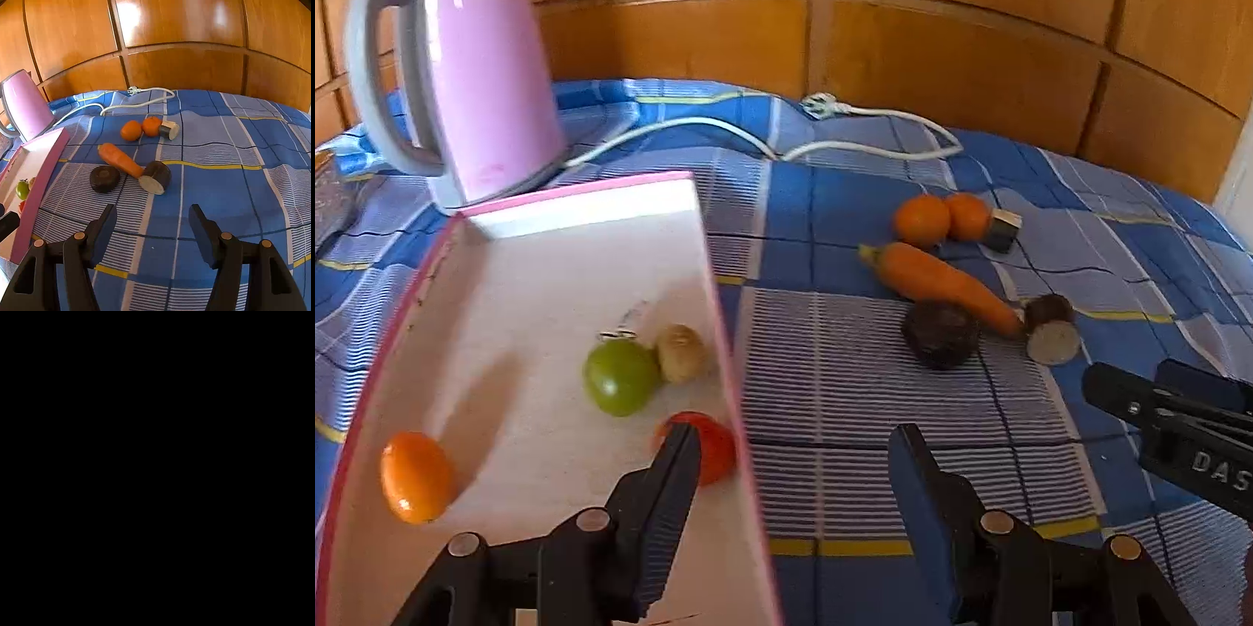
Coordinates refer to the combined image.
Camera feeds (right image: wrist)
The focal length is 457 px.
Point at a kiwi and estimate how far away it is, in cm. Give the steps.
Position in the image: (679, 353)
Edge pixels: (674, 324), (692, 380)
Apparent span = √((692 − 674)² + (380 − 324)²) = 59 px
True span ≈ 2.5 cm
Depth = focal length × true span / apparent span = 457 × 2.5 / 59 = 19.4 cm
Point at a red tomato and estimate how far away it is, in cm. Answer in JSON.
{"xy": [716, 446], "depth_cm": 15.8}
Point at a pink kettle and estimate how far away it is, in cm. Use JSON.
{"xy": [463, 69], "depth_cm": 23.8}
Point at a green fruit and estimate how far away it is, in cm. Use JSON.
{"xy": [620, 379], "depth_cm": 16.9}
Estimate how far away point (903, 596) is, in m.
0.138
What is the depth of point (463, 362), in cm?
19.9
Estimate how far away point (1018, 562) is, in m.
0.062
